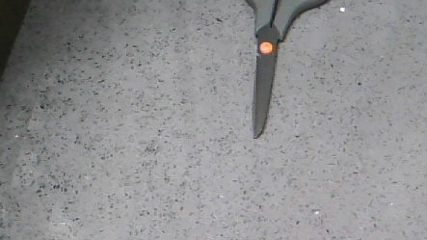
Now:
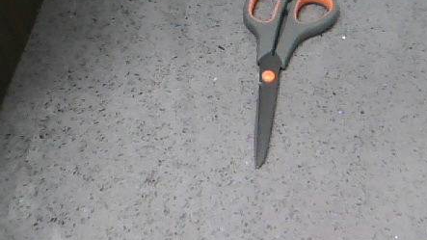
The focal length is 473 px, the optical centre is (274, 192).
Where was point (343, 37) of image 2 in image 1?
[341, 9]
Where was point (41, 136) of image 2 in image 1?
[42, 106]
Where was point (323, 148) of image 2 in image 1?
[320, 119]
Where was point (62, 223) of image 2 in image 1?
[64, 190]
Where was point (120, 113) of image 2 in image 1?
[119, 84]
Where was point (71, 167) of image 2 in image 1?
[72, 136]
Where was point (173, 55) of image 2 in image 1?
[171, 27]
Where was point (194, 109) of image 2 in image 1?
[193, 80]
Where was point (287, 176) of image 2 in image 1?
[285, 146]
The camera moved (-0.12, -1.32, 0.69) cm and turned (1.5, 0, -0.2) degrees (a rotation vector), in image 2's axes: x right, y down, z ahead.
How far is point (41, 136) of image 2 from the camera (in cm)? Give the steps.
Match in image 1: (42, 106)
Lens distortion: small
With the camera's turn undone = (42, 106) rotated by (-1.5, 0, 0.2) degrees = (43, 118)
Parallax in y = 118 − 136 = -18 px
Pixels from centre = 118 − 192 = -74 px
Depth = (focal length × move down − pixels from centre × move ahead) ÷ parallax = (473 × (-1.32) − (-74) × 0.69) ÷ (-18) = (-624.36 − (-51.06)) ÷ (-18) = -573.3 ÷ (-18) = 31.8 cm
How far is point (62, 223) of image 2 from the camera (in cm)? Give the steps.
Match in image 1: (64, 190)
Lens distortion: small
With the camera's turn undone = (64, 190) rotated by (-1.5, 0, 0.2) degrees = (64, 202)
Parallax in y = 202 − 223 = -21 px
Pixels from centre = 202 − 192 = 10 px
Depth = (focal length × move down − pixels from centre × move ahead) ÷ parallax = (473 × (-1.32) − 10 × 0.69) ÷ (-21) = (-624.36 − 6.9) ÷ (-21) = -631.26 ÷ (-21) = 30.1 cm
